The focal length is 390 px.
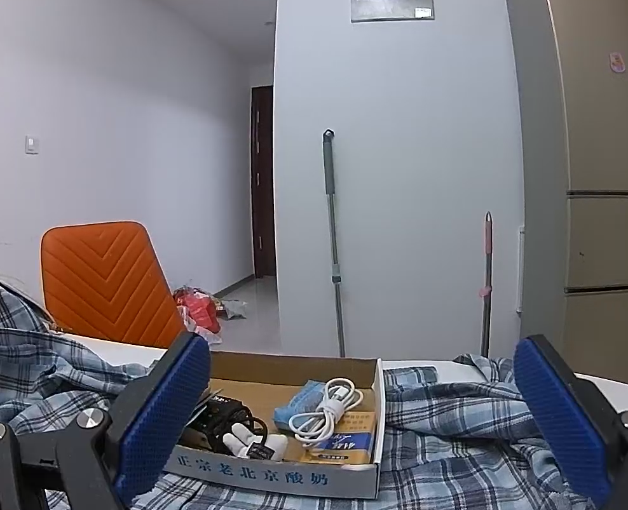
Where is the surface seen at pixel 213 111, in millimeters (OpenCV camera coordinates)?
(-985, -1350, 3485)

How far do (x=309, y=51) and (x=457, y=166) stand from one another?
0.739m

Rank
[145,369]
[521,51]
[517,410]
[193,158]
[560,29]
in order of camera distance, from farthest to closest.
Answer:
[193,158] > [521,51] > [560,29] > [145,369] > [517,410]

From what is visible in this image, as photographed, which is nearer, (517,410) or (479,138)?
(517,410)

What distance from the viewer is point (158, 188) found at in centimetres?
276.5

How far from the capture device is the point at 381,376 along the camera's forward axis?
0.388m

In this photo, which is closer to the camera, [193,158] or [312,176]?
[312,176]

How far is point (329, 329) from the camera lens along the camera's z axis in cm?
154.3

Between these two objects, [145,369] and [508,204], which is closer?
[145,369]

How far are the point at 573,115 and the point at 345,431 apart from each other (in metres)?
0.906

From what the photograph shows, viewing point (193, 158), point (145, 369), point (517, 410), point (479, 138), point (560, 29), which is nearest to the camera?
point (517, 410)

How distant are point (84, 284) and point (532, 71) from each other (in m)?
1.456

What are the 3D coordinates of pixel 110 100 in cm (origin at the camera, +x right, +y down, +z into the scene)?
(-134.1, -95.2, 213.0)

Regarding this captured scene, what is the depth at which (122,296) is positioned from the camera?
99.2 centimetres

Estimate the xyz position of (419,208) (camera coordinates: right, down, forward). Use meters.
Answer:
(0.384, -0.171, 1.390)

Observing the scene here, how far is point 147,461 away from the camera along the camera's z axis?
0.079 metres

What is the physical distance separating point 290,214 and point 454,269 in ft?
2.159

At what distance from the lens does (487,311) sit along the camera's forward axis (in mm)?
1061

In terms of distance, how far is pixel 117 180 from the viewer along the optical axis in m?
2.301

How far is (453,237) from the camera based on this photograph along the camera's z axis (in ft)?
4.499

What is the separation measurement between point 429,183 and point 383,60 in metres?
0.510

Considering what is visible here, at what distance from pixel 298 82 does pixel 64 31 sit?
1.490m

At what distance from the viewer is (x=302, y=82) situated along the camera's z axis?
4.694 feet
